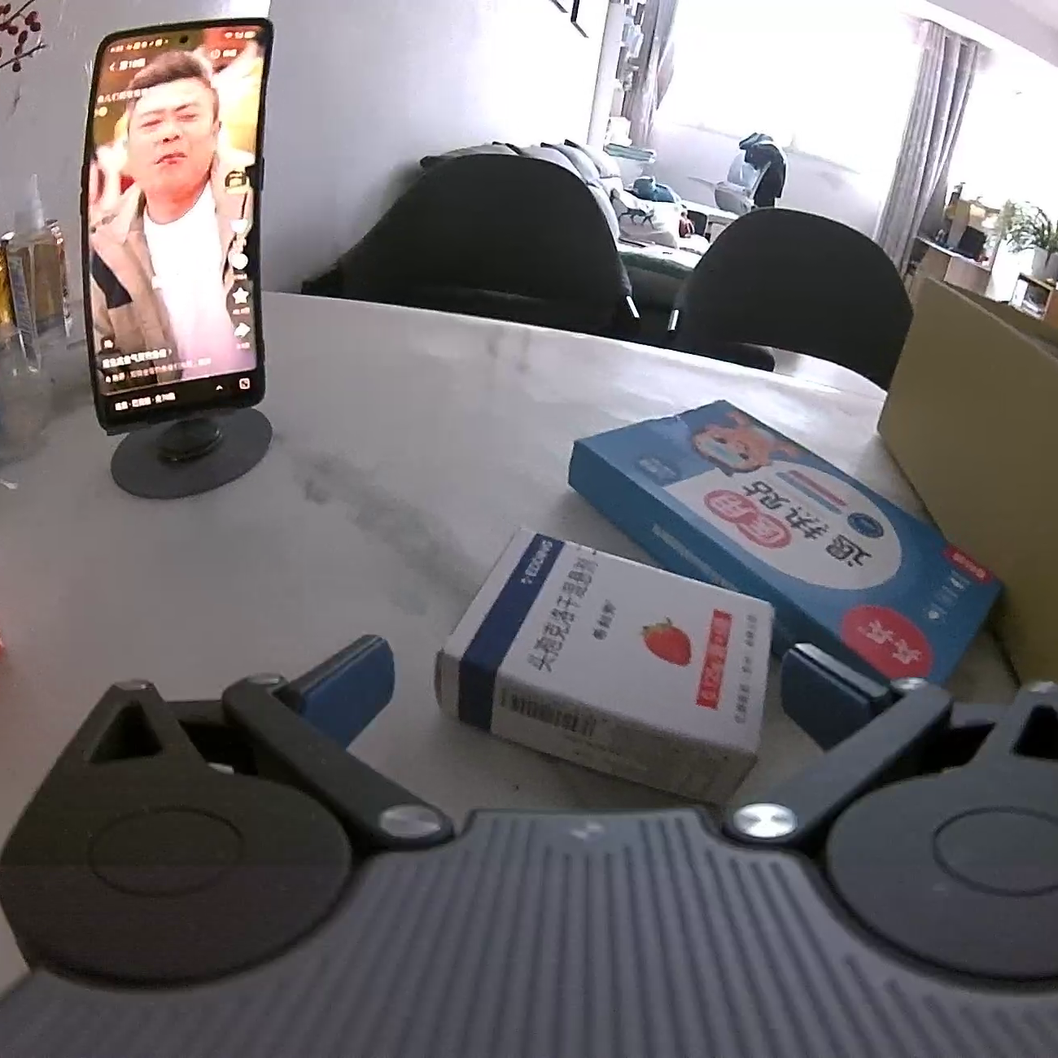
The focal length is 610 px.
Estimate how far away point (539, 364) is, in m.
0.383
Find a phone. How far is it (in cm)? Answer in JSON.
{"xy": [177, 229], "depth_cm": 17.4}
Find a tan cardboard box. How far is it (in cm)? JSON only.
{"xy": [1056, 522], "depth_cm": 19.2}
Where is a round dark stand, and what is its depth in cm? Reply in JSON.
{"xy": [194, 456], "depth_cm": 24.2}
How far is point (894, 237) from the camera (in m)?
3.972
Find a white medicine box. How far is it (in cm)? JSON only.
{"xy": [609, 660], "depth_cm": 15.6}
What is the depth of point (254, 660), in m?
0.167
